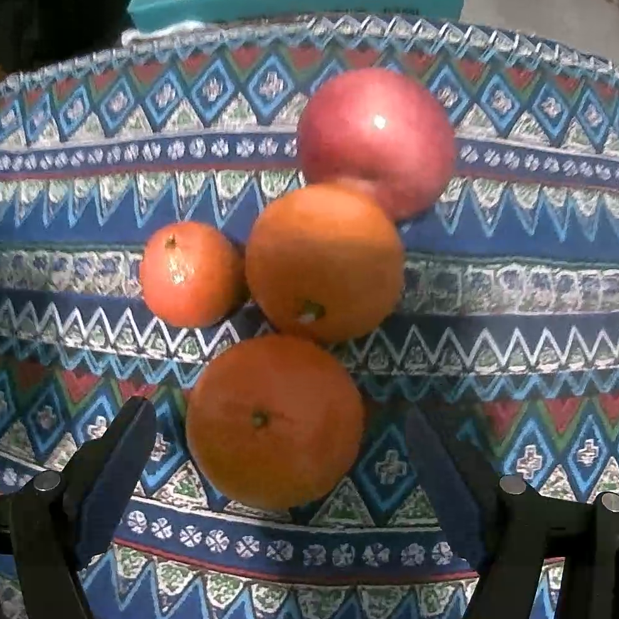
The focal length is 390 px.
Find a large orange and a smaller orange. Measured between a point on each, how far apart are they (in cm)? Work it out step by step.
Large orange: at (324, 262), depth ≈ 13.3 cm
Smaller orange: at (190, 273), depth ≈ 15.3 cm
Offset in the image plane ≈ 5.1 cm
Depth offset = 15.3 - 13.3 = 2.0 cm
Straight-line distance = √(offset in the image plane² + depth offset²) = √(5.1² + 2.0²) = 5.5 cm
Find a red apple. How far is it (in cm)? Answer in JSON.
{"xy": [375, 140], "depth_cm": 13.0}
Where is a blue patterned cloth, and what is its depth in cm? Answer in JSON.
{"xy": [513, 375], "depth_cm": 15.8}
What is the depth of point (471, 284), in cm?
17.5
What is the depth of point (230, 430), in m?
0.121
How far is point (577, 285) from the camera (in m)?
0.162
